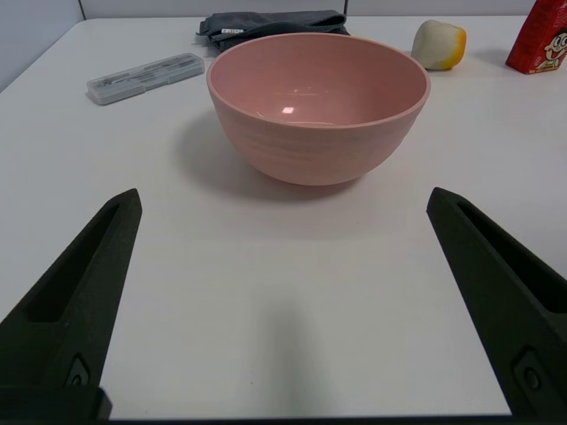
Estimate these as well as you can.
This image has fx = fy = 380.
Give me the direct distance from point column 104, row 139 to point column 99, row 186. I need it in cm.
7.1 centimeters
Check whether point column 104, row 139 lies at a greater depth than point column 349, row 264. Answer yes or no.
yes
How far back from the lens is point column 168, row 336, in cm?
19.3 centimeters
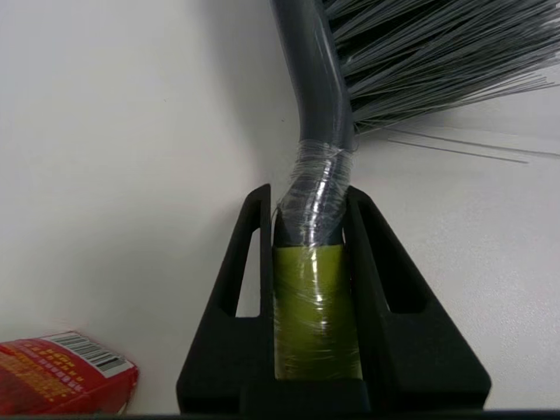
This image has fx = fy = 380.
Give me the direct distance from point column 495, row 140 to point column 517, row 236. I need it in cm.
3.9 centimeters
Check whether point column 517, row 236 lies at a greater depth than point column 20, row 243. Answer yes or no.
no
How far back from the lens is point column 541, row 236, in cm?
13.6 centimeters
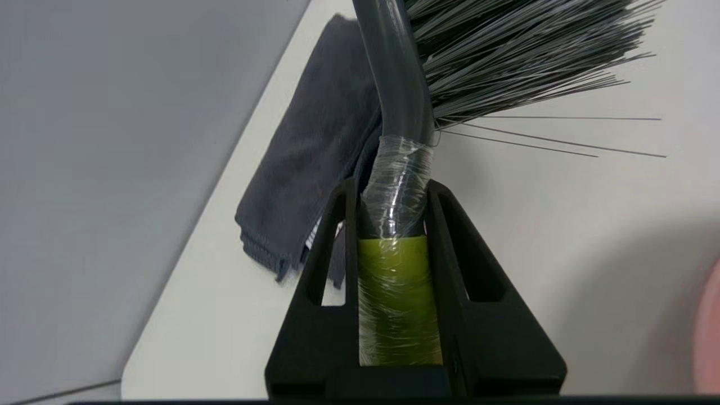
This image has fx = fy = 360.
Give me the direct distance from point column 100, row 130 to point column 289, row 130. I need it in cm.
13.0 centimeters
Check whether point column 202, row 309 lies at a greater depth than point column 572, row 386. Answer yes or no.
yes
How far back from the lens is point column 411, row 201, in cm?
10.7 centimeters
